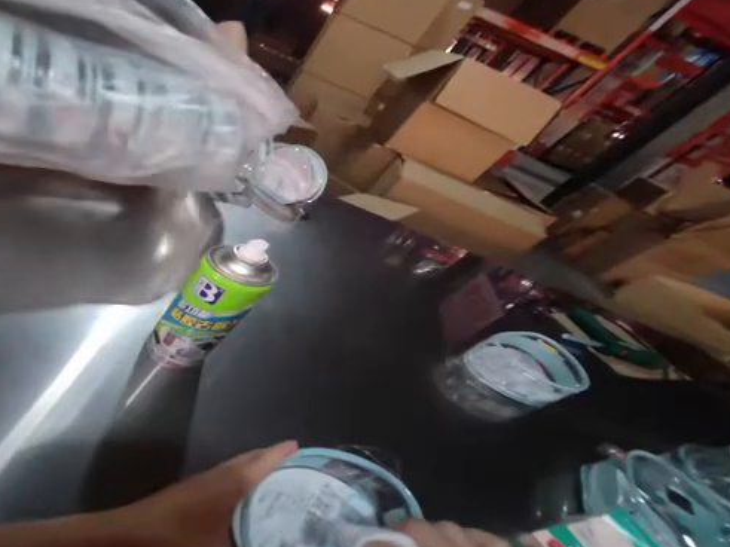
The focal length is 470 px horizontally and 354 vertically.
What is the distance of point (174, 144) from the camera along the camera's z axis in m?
0.504

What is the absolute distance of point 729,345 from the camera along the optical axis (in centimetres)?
166.5

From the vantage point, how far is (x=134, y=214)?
0.661 metres

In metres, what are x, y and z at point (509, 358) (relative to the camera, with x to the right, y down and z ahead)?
(0.186, 0.161, 0.759)

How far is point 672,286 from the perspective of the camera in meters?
1.914

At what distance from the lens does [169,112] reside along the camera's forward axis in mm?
492

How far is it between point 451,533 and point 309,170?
0.777 metres

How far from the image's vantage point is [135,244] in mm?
664

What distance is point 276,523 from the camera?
33.7 cm

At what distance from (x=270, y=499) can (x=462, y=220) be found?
1.714 meters

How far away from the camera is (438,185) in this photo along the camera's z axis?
207.2 centimetres

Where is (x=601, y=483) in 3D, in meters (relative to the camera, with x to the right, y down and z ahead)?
(0.249, 0.316, 0.631)

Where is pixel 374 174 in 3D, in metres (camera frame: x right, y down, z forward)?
(0.012, -0.618, 2.411)

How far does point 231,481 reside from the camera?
0.952ft
